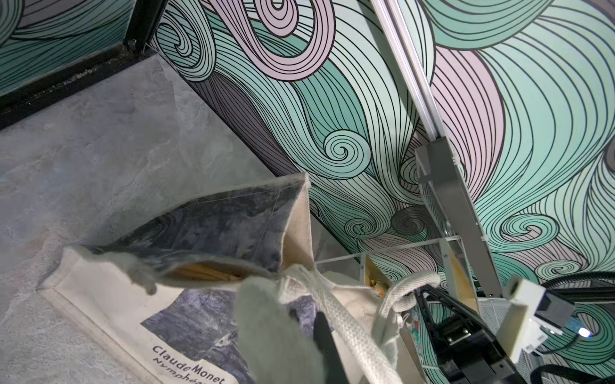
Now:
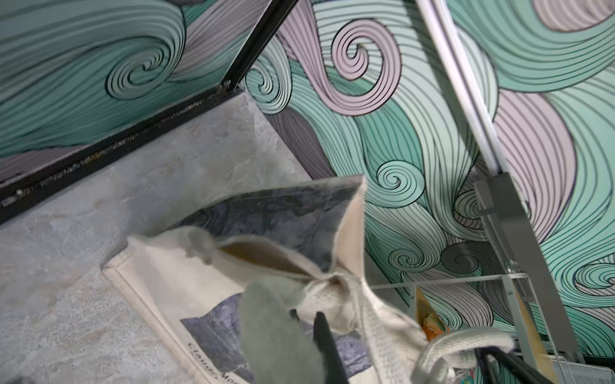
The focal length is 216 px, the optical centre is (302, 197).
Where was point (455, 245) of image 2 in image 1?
[403, 210]
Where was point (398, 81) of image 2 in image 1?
[334, 38]
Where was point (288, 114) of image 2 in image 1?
[217, 81]
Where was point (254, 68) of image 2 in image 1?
[163, 23]
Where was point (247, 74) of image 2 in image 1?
[157, 30]
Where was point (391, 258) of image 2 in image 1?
[347, 228]
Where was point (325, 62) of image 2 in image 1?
[249, 15]
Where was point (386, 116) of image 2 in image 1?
[325, 80]
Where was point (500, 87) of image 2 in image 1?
[436, 44]
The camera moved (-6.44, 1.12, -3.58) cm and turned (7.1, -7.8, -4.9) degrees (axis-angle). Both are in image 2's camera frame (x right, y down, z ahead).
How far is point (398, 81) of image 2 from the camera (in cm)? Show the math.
Match in image 1: (334, 38)
Lens distortion: small, but non-square pixels can throw off triangulation
Estimated depth: about 43.2 cm
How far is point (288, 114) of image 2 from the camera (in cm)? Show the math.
Match in image 1: (217, 81)
Lens distortion: small, but non-square pixels can throw off triangulation
Estimated depth: about 56.4 cm
